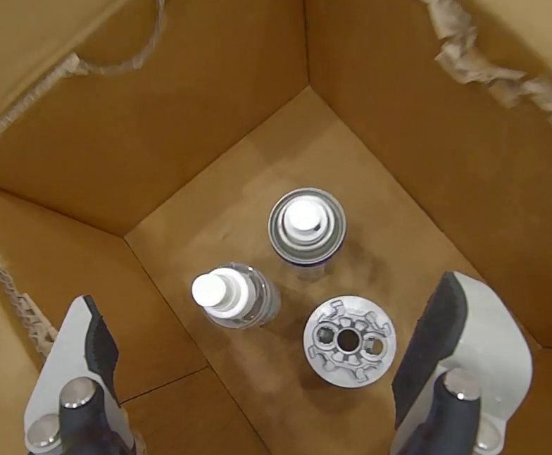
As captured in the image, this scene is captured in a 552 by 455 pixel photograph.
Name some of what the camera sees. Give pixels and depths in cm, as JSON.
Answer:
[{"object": "box", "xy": [471, 100], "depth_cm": 16.1}]

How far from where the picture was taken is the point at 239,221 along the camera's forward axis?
295 mm

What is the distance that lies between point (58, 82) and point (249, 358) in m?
0.224

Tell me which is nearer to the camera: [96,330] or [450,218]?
[96,330]

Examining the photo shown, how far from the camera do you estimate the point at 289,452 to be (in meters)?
0.252

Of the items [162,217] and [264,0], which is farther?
[162,217]

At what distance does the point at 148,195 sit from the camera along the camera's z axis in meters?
0.288

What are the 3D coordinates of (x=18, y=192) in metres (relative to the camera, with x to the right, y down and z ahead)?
(-0.158, -0.021, 0.206)

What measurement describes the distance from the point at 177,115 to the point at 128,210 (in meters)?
0.097

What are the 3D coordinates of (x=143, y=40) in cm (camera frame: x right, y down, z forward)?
(-7.2, -9.9, 18.7)

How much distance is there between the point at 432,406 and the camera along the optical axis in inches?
2.71

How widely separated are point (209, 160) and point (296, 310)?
15.1 centimetres

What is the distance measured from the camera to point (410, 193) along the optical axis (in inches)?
10.90

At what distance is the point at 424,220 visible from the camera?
27.5cm

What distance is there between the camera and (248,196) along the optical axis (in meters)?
0.299

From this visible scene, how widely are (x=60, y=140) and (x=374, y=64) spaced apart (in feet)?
0.623

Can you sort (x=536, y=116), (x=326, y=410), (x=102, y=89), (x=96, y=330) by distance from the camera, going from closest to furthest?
(x=96, y=330) → (x=536, y=116) → (x=102, y=89) → (x=326, y=410)

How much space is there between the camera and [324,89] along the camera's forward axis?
0.293 m
